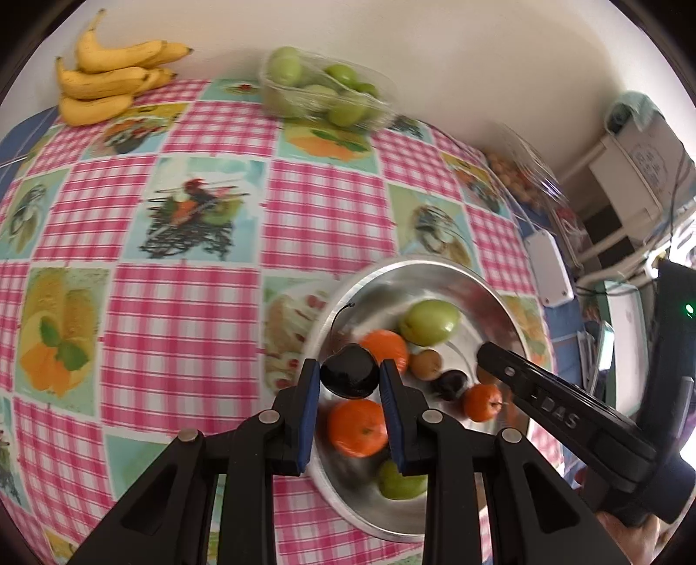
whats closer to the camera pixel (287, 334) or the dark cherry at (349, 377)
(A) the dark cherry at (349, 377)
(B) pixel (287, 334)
A
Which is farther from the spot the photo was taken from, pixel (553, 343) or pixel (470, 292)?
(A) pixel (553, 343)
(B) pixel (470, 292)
A
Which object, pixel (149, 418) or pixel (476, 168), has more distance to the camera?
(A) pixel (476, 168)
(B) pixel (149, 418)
A
